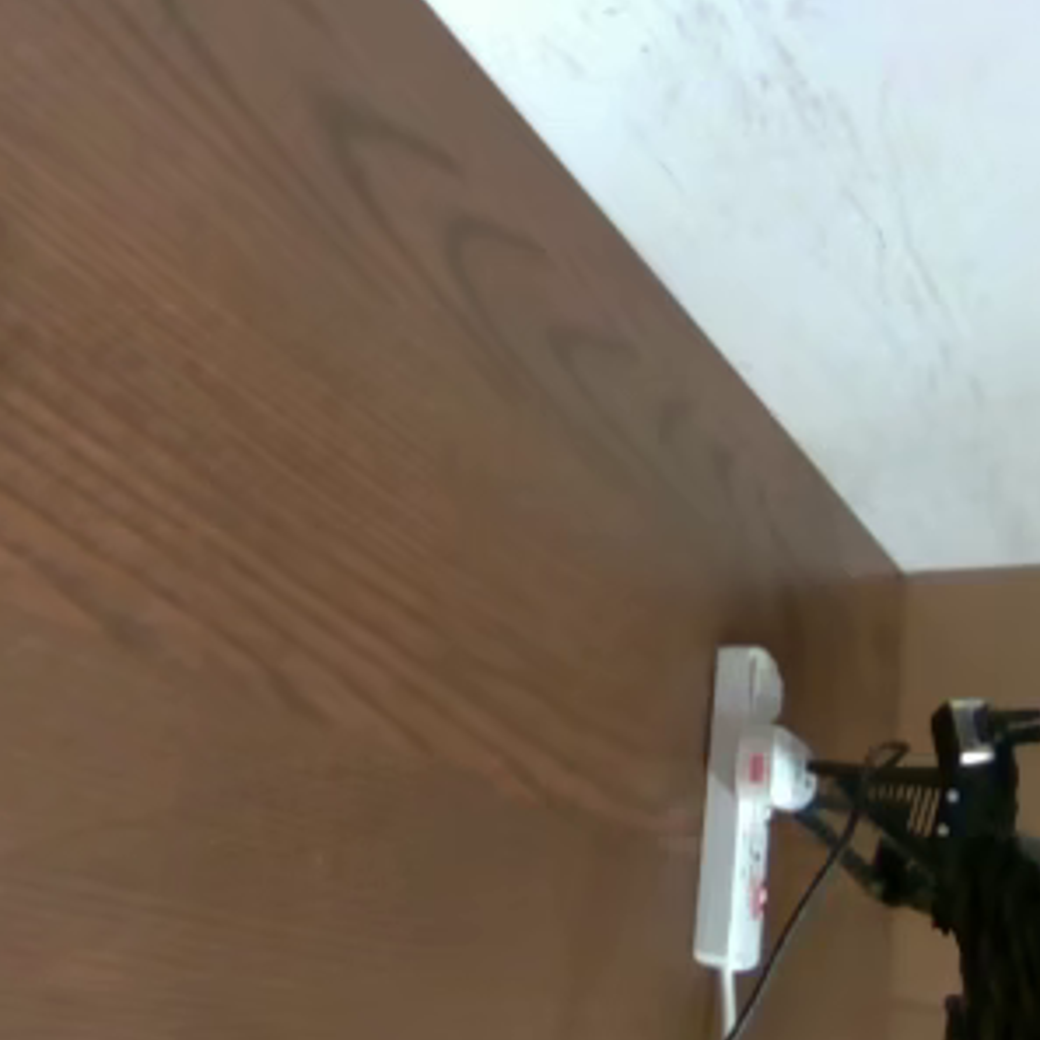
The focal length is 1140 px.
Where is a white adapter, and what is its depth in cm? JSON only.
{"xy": [758, 754], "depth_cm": 72.7}
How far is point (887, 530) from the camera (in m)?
1.101
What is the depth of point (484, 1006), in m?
0.538
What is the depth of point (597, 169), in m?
0.673
